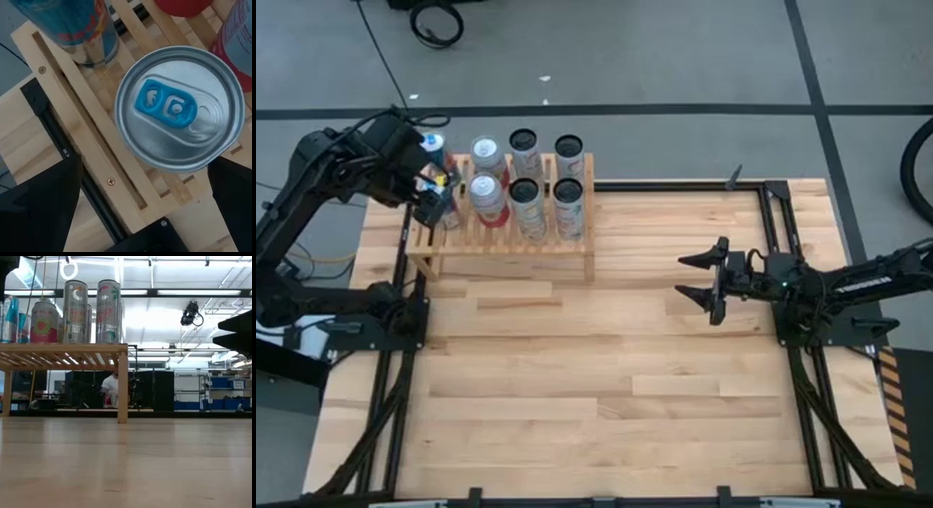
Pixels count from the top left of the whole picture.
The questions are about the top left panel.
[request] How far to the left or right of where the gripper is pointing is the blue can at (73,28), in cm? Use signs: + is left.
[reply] +4.8
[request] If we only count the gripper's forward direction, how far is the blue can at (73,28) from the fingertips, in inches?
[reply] 2.6
